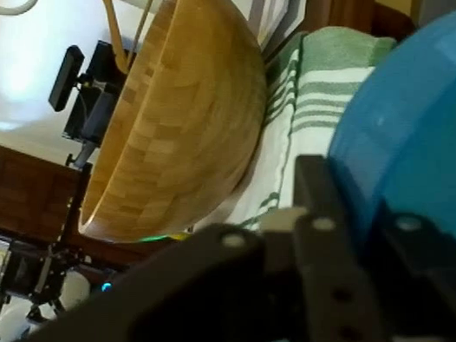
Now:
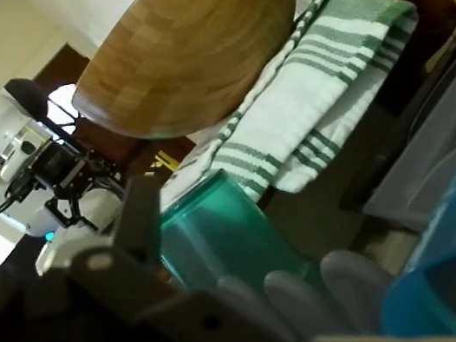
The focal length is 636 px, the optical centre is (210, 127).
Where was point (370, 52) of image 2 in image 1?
hidden
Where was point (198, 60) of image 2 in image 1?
[211, 152]
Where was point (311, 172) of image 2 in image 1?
hidden
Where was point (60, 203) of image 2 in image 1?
[42, 309]
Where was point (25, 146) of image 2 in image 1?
out of view
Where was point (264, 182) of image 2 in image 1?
hidden
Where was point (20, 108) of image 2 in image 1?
out of view
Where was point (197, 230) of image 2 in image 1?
hidden
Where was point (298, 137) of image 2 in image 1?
hidden
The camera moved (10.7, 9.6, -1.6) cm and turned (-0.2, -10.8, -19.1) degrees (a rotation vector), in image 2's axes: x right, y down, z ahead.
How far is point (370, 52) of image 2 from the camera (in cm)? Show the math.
In image 1: hidden, so can't triangulate
Estimated depth ≈ 51.2 cm
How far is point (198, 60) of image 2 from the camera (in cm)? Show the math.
In image 1: (211, 152)
Lens distortion: small
Corrected for the turn = (211, 152) rotated by (0.2, 10.8, 19.1) degrees = (322, 169)
Shift in x = 322 - 198 = 124 px
Pixels from centre = 322 - 210 = 112 px
Depth = (focal length * move right - pixels from centre * move ahead) / shift = (636 * 10.7 - 112 * (-1.6)) / 124 = (6805.2 - (-179.2)) / 124 = 6984.4 / 124 = 56.3 cm
